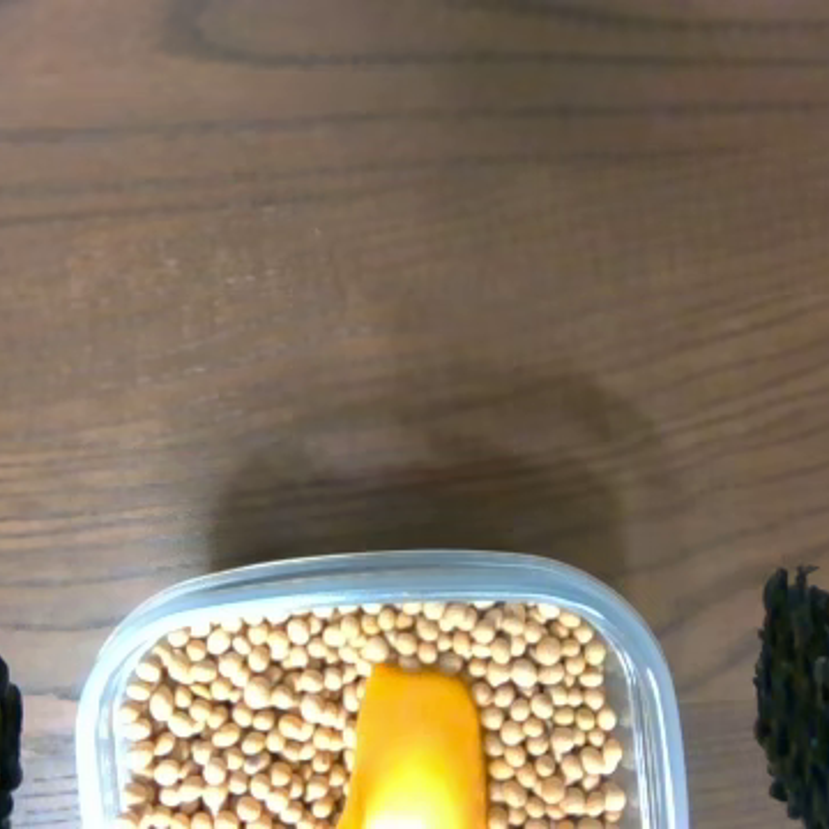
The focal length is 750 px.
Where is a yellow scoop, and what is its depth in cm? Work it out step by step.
Location: (420, 756)
Edge pixels: (355, 747), (480, 747)
Size in the image = 480 - 355 = 125 px
Physical size ≈ 3.3 cm
Depth = focal length · physical size / size in the image = 750 · 3.3 / 125 = 19.8 cm
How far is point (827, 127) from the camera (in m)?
0.25
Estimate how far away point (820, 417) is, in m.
0.26
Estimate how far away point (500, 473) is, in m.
0.27
